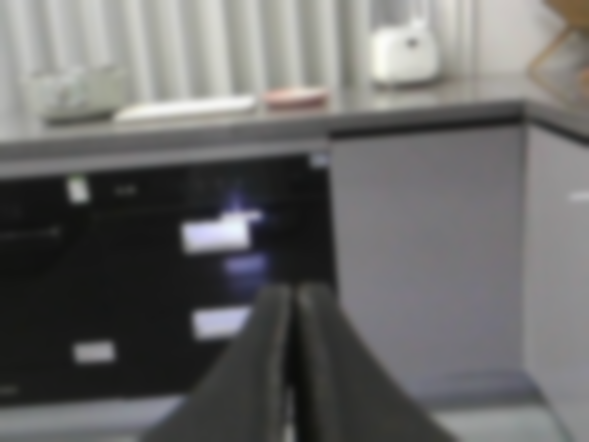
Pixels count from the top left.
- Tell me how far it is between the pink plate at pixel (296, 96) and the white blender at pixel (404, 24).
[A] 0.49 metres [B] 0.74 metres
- [A] 0.49 metres
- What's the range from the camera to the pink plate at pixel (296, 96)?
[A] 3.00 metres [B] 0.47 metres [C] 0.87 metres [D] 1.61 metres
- [D] 1.61 metres
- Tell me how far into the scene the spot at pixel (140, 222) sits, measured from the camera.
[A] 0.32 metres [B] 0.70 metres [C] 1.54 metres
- [C] 1.54 metres
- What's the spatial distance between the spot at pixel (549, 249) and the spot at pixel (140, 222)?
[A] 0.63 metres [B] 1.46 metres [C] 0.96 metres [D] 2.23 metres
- [C] 0.96 metres
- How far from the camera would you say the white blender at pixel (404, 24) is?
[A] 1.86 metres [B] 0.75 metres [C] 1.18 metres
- [A] 1.86 metres
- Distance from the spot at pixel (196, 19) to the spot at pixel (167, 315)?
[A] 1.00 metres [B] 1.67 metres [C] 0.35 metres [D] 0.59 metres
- [A] 1.00 metres
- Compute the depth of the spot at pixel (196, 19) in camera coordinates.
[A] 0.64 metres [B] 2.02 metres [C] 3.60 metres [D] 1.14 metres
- [B] 2.02 metres
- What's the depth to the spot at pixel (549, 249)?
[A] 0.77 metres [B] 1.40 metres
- [B] 1.40 metres
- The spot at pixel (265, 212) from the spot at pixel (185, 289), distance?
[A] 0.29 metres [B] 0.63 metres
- [A] 0.29 metres
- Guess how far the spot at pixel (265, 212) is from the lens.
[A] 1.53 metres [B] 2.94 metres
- [A] 1.53 metres
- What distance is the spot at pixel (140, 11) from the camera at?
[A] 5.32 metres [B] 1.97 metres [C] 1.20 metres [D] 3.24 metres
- [B] 1.97 metres
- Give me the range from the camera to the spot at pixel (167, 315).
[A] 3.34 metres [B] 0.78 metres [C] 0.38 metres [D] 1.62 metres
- [D] 1.62 metres
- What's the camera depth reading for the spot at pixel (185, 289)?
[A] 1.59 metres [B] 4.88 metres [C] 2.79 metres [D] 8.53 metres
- [A] 1.59 metres
